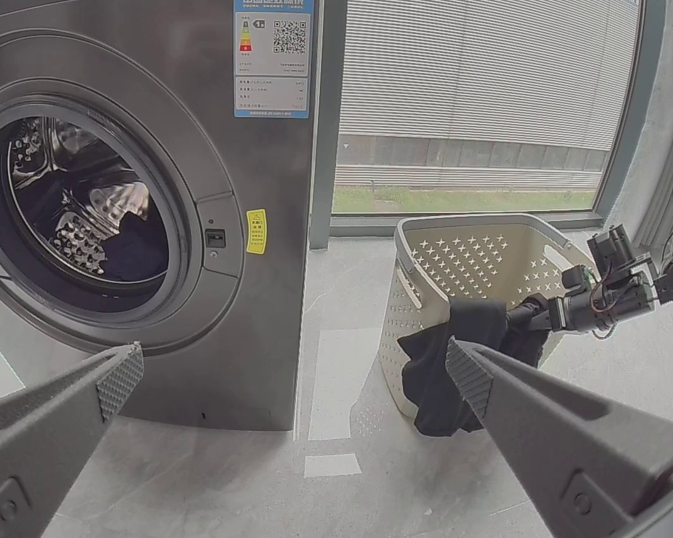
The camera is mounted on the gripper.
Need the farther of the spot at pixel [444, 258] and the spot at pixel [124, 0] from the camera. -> The spot at pixel [444, 258] is deeper.
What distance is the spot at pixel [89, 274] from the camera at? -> Around 442 millimetres.
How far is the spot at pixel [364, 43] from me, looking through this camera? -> Approximately 837 millimetres.
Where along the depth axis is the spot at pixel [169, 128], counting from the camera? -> Its depth is about 254 millimetres.
